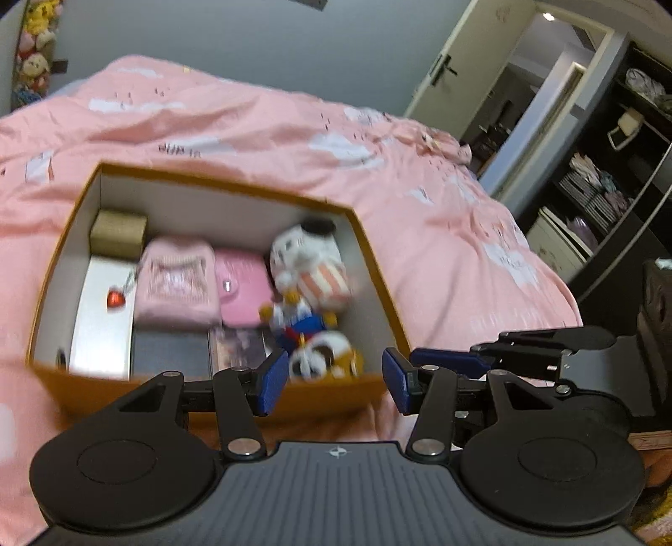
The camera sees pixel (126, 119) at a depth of 403 mm.
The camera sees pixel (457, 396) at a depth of 93 mm.
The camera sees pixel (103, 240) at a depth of 246 mm.
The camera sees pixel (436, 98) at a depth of 1855 mm.
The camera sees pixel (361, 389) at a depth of 238 mm.
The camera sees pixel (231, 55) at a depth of 1410 mm.
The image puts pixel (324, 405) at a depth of 248 mm.
